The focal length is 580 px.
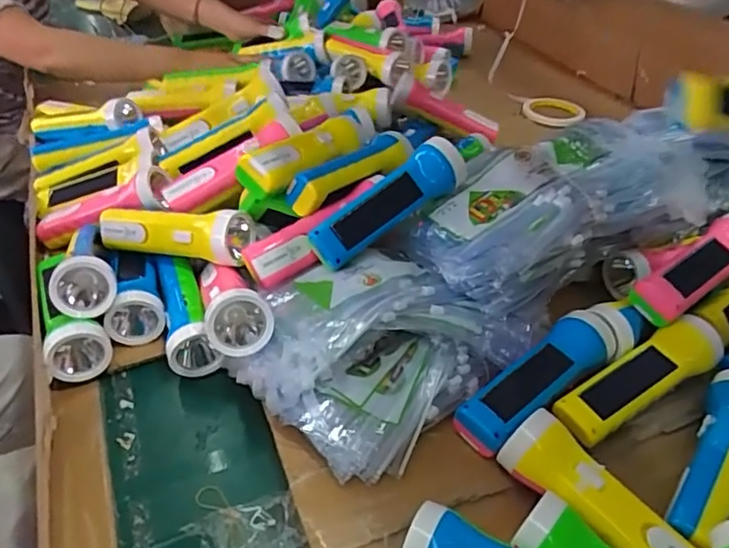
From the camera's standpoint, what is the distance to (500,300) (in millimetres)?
506

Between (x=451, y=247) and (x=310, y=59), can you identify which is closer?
(x=451, y=247)

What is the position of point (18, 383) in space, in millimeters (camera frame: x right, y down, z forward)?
(-485, 153, 815)

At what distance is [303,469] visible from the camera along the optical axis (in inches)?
17.33

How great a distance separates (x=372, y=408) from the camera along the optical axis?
0.457 meters

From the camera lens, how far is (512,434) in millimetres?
433

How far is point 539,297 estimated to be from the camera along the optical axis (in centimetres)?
53.7

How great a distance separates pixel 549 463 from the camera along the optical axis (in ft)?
1.362

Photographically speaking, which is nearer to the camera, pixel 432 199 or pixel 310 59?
pixel 432 199

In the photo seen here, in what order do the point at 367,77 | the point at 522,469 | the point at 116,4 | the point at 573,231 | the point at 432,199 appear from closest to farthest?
1. the point at 522,469
2. the point at 573,231
3. the point at 432,199
4. the point at 367,77
5. the point at 116,4

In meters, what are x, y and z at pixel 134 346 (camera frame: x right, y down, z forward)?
(-0.223, 0.070, 0.564)

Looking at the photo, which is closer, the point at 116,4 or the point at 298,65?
the point at 298,65

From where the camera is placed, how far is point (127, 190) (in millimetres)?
634

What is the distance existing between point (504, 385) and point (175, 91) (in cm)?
64.7

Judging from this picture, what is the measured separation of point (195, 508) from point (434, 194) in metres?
0.347

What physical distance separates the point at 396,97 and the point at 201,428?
58.9 cm

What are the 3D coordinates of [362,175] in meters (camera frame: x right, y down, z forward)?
(-0.002, -0.100, 0.589)

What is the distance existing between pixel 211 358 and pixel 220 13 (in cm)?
74.7

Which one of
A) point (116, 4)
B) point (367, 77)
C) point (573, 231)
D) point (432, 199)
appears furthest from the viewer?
point (116, 4)

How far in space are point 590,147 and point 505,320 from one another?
0.679 ft

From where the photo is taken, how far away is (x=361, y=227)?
518 mm

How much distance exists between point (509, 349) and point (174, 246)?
334mm

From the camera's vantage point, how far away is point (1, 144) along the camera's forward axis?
4.038 feet
